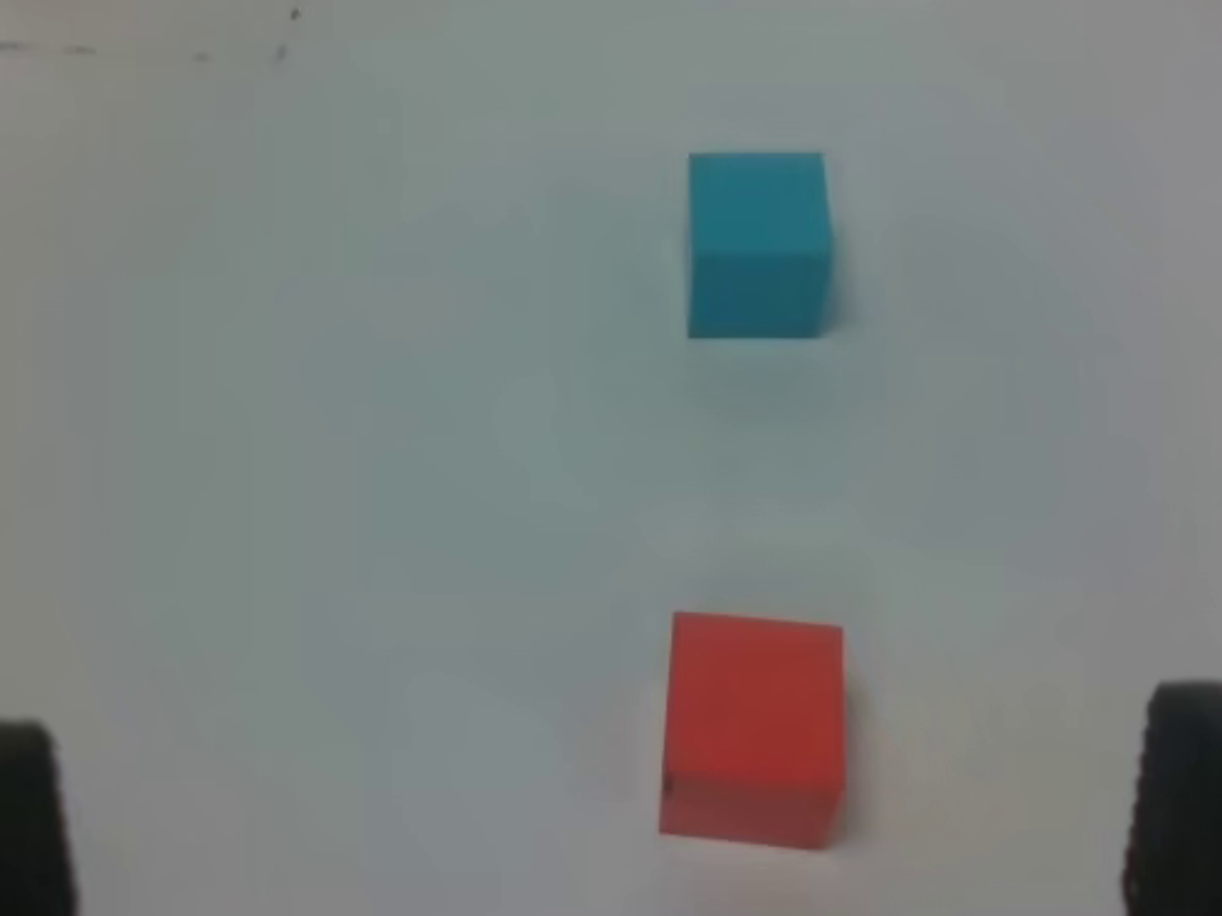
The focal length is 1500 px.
If your eyes travel down the frame, which of the small matte red cube @ column 754, row 751 or the blue cube @ column 759, row 203 is the final one they meet?
A) the small matte red cube
B) the blue cube
Answer: A
Discarding the one that sits lower in the picture, which of the small matte red cube @ column 754, row 751 or the blue cube @ column 759, row 203 is kept?
A) the small matte red cube
B) the blue cube
Answer: B
